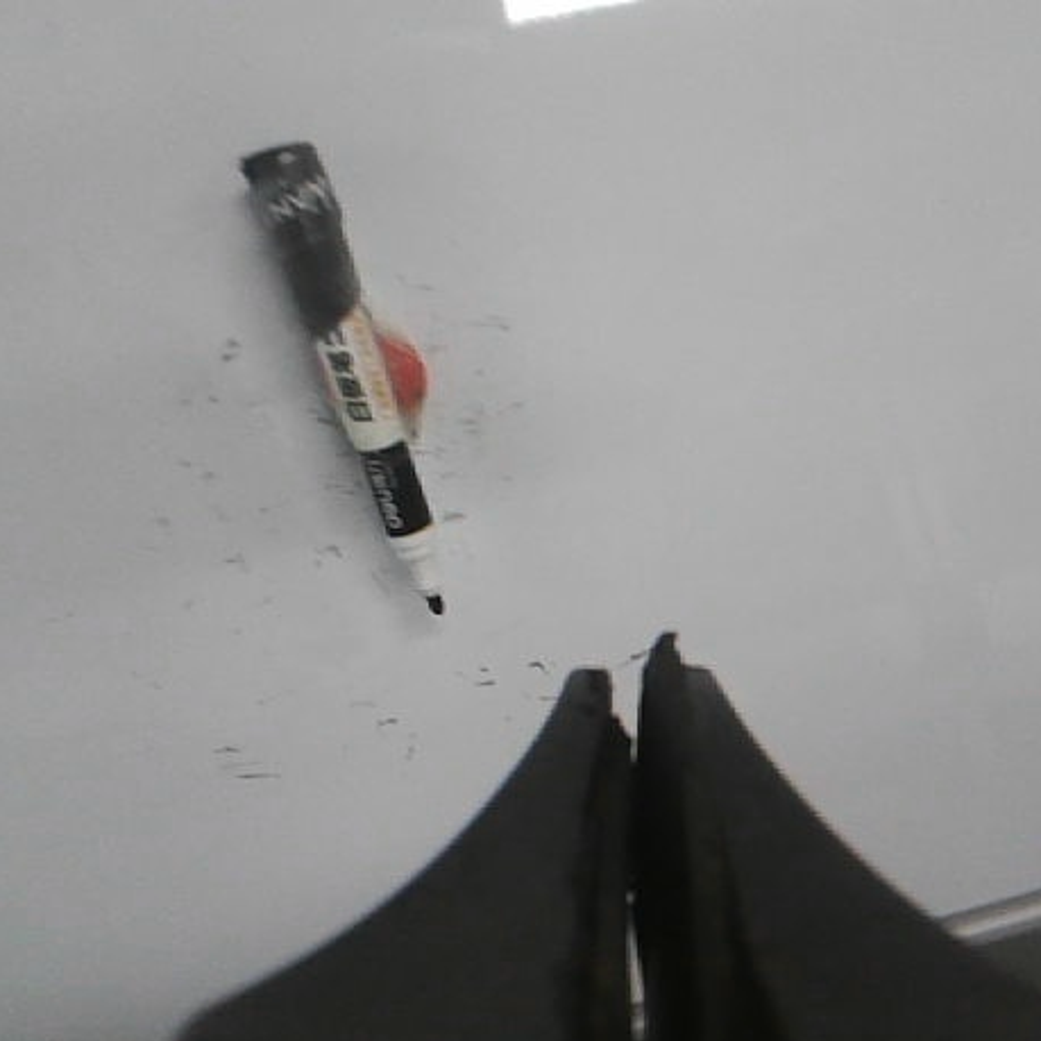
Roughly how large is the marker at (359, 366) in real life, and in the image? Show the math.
True size ≈ 12.1 cm
Edges: (274, 148), (434, 555)
Size in the image = √((434 − 274)² + (555 − 148)²) = 437 px
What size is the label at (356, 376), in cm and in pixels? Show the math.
True size ≈ 3.6 cm
Edges: (339, 325), (380, 447)
Size in the image = √((380 − 339)² + (447 − 325)²) = 129 px
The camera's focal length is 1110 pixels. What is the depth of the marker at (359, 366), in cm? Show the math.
Distance from the camera = focal length × true size / size in the image = 1110 × 12.1 / 437 = 30.7 cm
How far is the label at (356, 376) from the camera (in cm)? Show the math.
Distance from the camera = focal length × true size / size in the image = 1110 × 3.6 / 129 = 31.0 cm
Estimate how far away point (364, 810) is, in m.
0.390
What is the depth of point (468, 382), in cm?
34.0
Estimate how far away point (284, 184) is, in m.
0.285
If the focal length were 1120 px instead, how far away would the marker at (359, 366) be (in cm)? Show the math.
Distance from the camera = focal length × true size / size in the image = 1120 × 12.1 / 437 = 31.0 cm
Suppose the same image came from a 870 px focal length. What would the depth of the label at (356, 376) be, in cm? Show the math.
Distance from the camera = focal length × true size / size in the image = 870 × 3.6 / 129 = 24.3 cm
